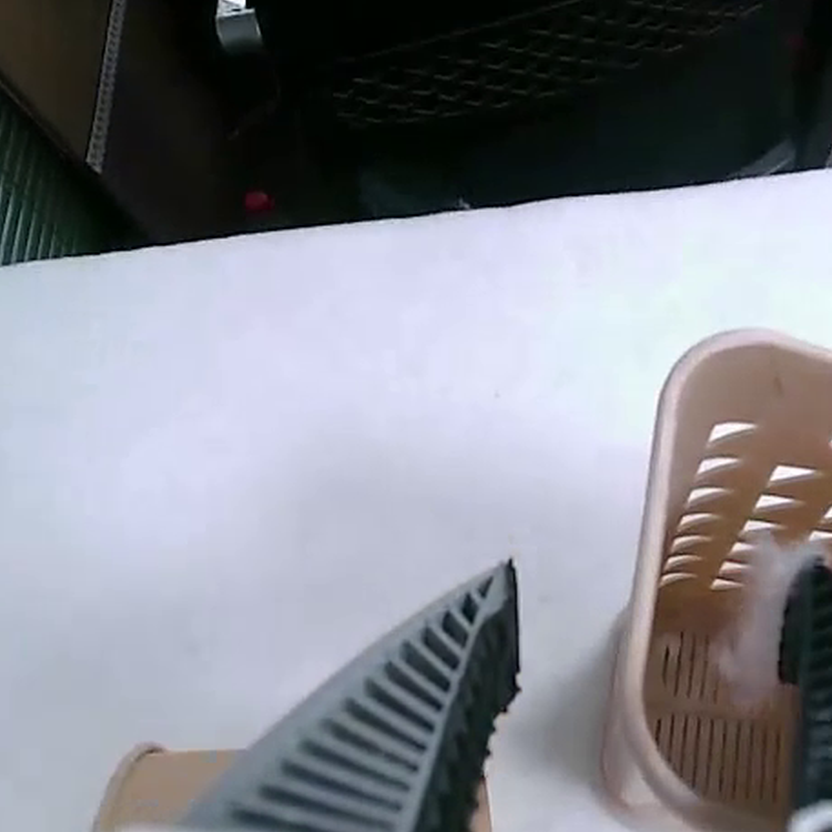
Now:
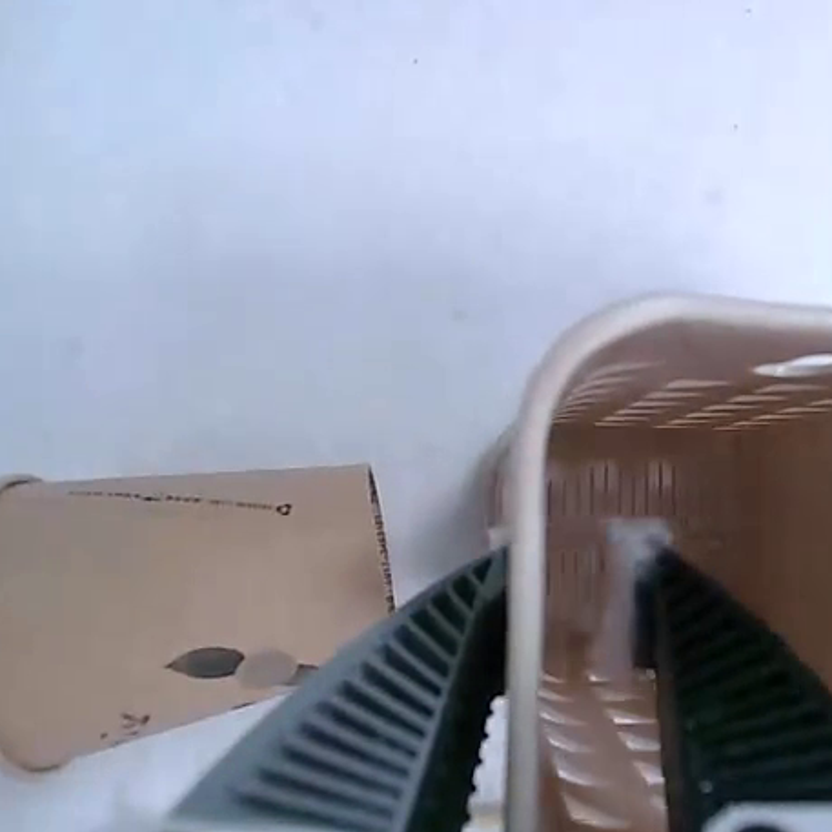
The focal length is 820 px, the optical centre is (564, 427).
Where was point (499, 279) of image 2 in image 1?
[582, 552]
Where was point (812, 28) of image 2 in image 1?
[830, 335]
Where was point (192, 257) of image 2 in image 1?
[312, 548]
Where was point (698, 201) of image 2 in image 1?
hidden
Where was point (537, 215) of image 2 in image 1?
[612, 495]
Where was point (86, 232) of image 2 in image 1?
[224, 531]
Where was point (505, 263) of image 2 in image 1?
[586, 537]
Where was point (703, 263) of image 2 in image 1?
hidden
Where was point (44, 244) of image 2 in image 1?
[186, 544]
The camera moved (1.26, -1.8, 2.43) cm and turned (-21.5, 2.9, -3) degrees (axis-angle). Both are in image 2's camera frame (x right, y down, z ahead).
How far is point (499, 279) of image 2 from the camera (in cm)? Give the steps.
In image 1: (582, 552)
Lens distortion: small
Without the rotation = (582, 552) rotated by (21.5, -2.9, 3) degrees = (542, 240)
Parallax in x = 542 - 499 = 43 px
Pixels from centre = 542 - 564 = -22 px
Depth = (focal length * move right - pixels from centre * move ahead) / parallax = (820 * 1.26 - (-22) * 2.43) / 43 = (1033.2 - (-53.46)) / 43 = 1086.66 / 43 = 25.3 cm
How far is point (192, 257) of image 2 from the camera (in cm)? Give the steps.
In image 1: (312, 548)
Lens distortion: small
Without the rotation = (312, 548) rotated by (21.5, -2.9, 3) degrees = (262, 220)
Parallax in x = 262 - 192 = 70 px
Pixels from centre = 262 - 564 = -302 px
Depth = (focal length * move right - pixels from centre * move ahead) / parallax = (820 * 1.26 - (-302) * 2.43) / 70 = (1033.2 - (-733.86)) / 70 = 1767.06 / 70 = 25.2 cm
